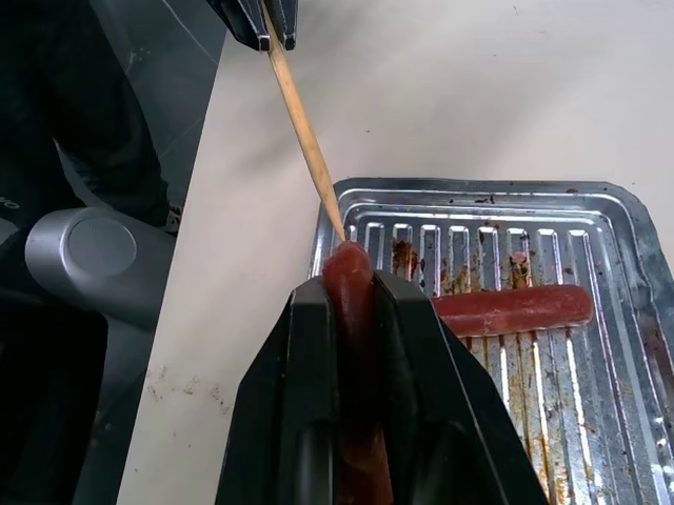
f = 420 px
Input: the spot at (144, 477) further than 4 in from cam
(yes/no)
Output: Yes.
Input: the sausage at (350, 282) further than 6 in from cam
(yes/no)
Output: No.
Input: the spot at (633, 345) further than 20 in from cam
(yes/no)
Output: No.
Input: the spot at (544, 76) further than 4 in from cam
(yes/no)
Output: Yes.
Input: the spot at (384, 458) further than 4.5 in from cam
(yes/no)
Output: No.
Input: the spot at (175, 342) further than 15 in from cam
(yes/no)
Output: No.
